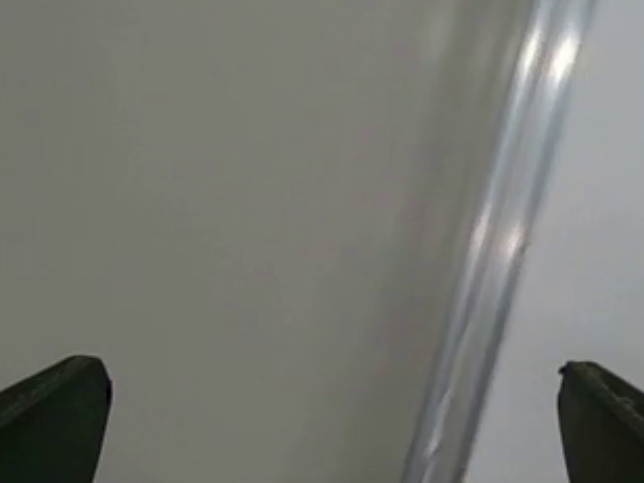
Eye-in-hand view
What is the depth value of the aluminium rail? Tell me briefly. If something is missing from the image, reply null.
485 millimeters, roughly.

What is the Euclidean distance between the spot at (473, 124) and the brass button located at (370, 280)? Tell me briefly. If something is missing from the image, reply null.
null

